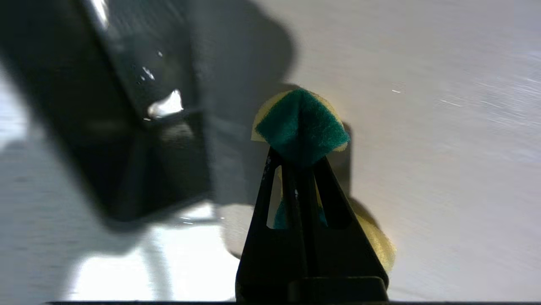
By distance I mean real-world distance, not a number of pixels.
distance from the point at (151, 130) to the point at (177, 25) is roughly 0.069 m
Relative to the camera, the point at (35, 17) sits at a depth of 0.147 m.
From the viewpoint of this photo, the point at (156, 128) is 0.186 m away.
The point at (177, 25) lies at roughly 0.165 m from the camera.
